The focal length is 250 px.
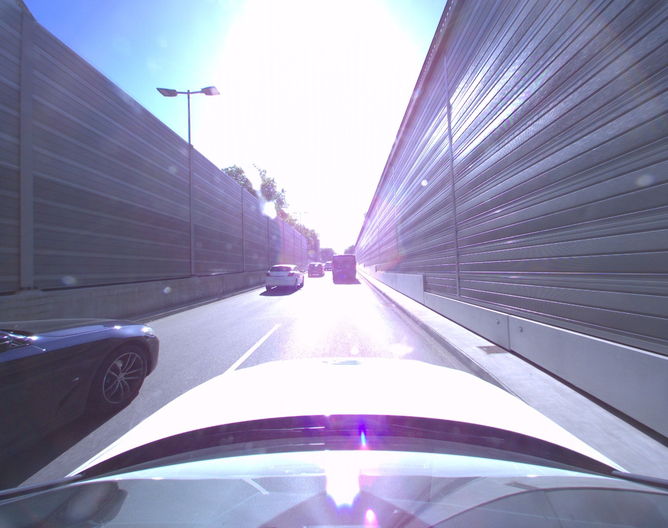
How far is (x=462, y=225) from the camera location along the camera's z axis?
5090 millimetres

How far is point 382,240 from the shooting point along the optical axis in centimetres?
1582

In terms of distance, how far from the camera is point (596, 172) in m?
2.38

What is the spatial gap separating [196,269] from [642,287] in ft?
37.3

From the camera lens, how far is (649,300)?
2.01m

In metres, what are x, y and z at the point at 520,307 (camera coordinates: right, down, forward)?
(2.55, 0.62, 3.51)

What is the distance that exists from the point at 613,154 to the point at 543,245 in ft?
3.66

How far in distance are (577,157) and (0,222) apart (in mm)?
8501

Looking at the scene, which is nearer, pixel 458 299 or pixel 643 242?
pixel 643 242

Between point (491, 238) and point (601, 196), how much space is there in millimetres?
1793

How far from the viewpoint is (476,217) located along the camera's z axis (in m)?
4.58

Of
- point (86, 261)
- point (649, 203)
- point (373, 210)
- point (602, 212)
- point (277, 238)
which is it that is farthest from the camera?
point (277, 238)

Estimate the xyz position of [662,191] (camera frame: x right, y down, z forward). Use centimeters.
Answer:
(246, -53, 189)

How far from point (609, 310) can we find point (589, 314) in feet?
0.74

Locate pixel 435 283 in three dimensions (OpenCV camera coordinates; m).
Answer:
(2.62, 0.57, 6.75)

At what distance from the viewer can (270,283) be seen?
13.0m

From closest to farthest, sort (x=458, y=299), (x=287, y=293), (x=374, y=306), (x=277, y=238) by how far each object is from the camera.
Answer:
(x=458, y=299), (x=374, y=306), (x=287, y=293), (x=277, y=238)

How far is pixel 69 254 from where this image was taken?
212 inches

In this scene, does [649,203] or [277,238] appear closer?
[649,203]

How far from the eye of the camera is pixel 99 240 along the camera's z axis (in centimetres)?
606

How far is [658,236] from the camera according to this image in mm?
1924

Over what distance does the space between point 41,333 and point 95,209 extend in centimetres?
523

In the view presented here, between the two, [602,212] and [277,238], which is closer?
[602,212]
